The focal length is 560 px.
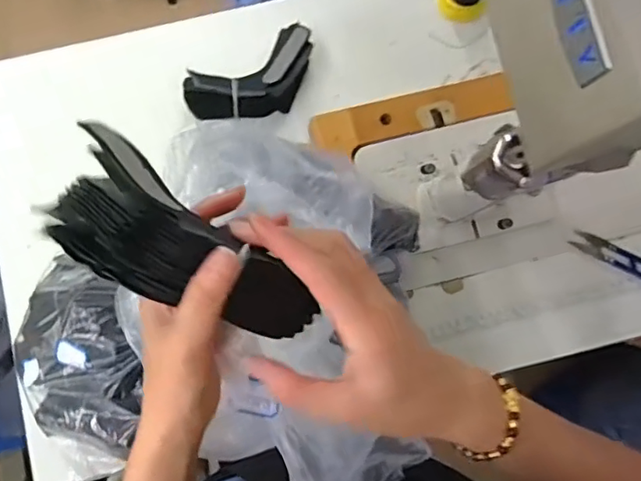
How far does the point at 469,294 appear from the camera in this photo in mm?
671

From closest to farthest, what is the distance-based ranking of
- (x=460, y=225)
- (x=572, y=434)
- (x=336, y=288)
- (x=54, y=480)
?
(x=336, y=288), (x=572, y=434), (x=54, y=480), (x=460, y=225)

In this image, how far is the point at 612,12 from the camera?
306mm

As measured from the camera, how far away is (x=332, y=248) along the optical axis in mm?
289

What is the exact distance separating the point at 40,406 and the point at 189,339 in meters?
0.321

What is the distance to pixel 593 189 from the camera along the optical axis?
27.73 inches

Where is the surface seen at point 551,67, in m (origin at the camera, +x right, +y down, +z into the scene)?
(0.127, -0.097, 0.355)

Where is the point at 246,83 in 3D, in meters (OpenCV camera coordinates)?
(-0.093, -0.185, 0.674)

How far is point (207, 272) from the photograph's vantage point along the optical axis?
27.0 cm

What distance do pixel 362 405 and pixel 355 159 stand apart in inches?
17.22

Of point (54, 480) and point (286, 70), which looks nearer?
point (54, 480)

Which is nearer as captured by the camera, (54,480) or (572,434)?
(572,434)

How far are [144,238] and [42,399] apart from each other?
1.067 feet

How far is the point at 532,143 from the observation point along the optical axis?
1.282 ft

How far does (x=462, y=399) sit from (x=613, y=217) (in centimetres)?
48.5

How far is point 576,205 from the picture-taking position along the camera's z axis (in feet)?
2.320

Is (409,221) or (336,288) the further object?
(409,221)

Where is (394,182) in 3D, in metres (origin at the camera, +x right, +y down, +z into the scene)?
(0.080, -0.065, 0.686)

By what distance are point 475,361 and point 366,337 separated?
41.9 cm

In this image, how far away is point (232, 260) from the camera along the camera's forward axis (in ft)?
0.886

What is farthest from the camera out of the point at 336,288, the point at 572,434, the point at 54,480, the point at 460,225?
the point at 460,225

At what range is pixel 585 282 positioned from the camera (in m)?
0.699

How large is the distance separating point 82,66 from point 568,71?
0.560 metres
